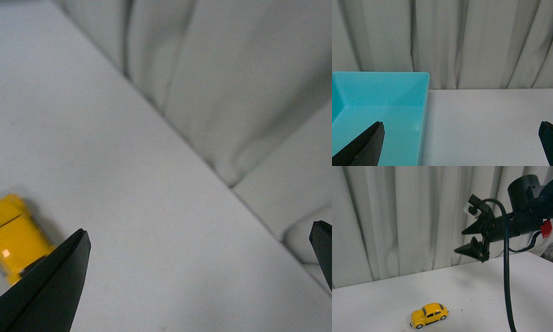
Measured from the camera, pixel (x=526, y=122) is 47.9 cm away.
Of pixel (x=378, y=135) and pixel (x=492, y=139), the more distant from the viewpoint is pixel (x=492, y=139).
From the viewpoint of this photo, pixel (x=449, y=68) is 55.0 cm away.
The estimated depth of pixel (x=526, y=15) from the camera is 47.6 cm.
